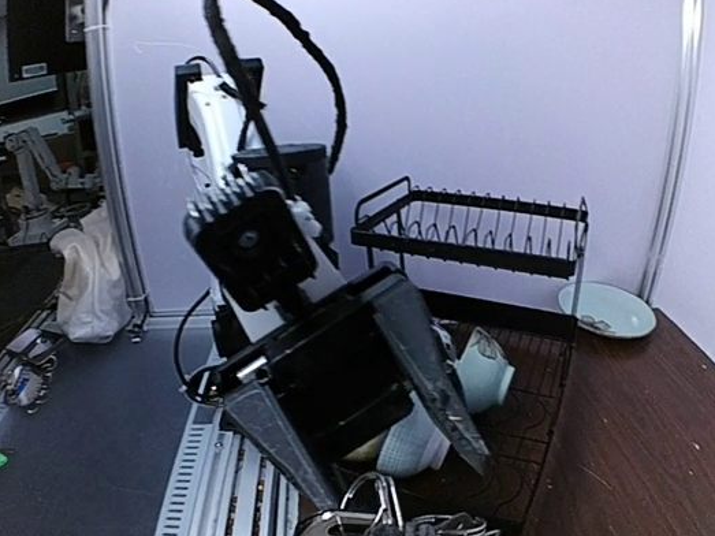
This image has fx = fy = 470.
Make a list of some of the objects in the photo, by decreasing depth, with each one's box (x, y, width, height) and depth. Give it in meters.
- light green plate: [558, 283, 98, 56]; 0.832 m
- white plastic bag: [51, 205, 80, 138]; 0.662 m

